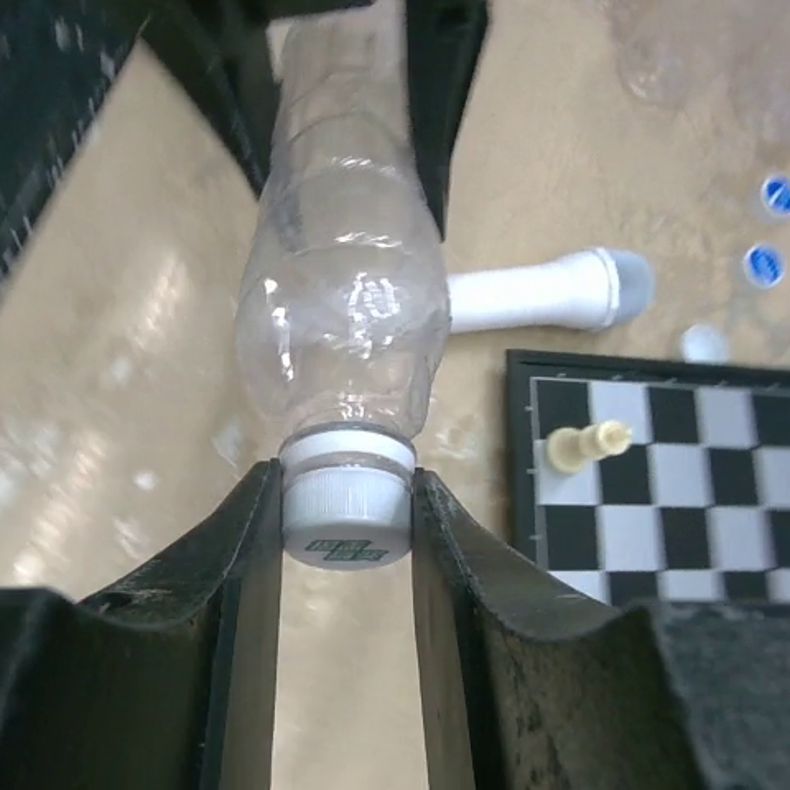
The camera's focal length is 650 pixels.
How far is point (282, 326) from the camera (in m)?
0.15
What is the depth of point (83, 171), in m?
0.36
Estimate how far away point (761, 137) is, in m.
0.46
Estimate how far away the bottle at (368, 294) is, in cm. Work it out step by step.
Physical span ~ 5.2 cm
Edges: (245, 273), (448, 308)
Span in pixels = sqrt((448 - 245)**2 + (308 - 273)**2) = 206 px
Distance from the camera = focal length * physical span / span in pixels = 650 * 5.2 / 206 = 16.4 cm
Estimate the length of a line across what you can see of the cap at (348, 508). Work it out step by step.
Physical span ~ 3.2 cm
Edges: (348, 428), (348, 570)
Span in pixels = 570 - 428 = 142 px
